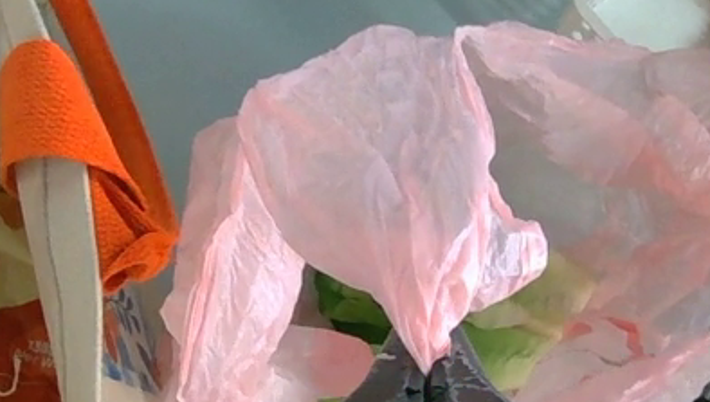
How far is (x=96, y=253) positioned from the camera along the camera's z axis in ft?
0.761

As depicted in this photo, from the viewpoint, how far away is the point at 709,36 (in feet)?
2.129

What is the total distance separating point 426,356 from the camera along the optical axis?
4.66 inches

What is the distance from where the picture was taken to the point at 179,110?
20.72 inches

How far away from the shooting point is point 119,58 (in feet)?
1.744

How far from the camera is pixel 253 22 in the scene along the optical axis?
563 millimetres

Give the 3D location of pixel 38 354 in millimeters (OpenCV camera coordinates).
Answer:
(-143, 71, 369)

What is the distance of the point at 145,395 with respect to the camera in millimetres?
370

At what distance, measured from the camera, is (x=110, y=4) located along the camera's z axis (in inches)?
21.44

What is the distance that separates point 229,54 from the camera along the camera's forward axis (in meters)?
0.549
